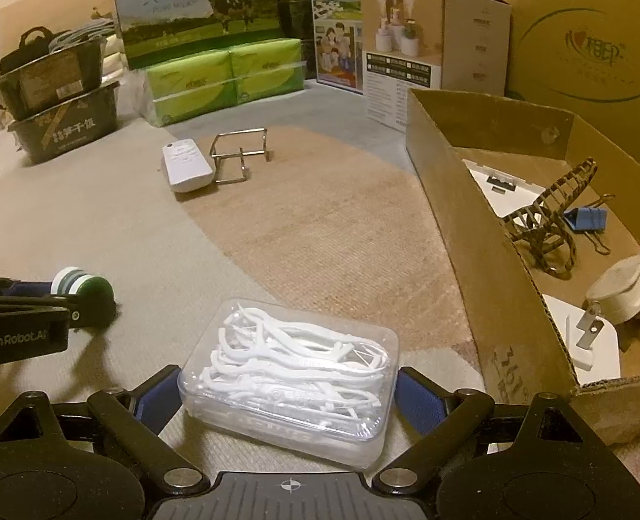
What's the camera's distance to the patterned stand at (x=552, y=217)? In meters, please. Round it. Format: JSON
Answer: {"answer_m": 0.20}
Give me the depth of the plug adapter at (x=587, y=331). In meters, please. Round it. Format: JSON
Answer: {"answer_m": 0.13}
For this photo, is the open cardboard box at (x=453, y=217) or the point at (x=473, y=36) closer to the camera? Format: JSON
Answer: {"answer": "open cardboard box at (x=453, y=217)"}
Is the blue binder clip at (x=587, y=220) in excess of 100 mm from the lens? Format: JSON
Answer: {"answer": true}
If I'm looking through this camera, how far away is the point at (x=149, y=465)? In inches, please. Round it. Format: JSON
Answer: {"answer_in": 2}
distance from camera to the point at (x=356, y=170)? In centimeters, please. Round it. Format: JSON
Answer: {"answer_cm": 34}
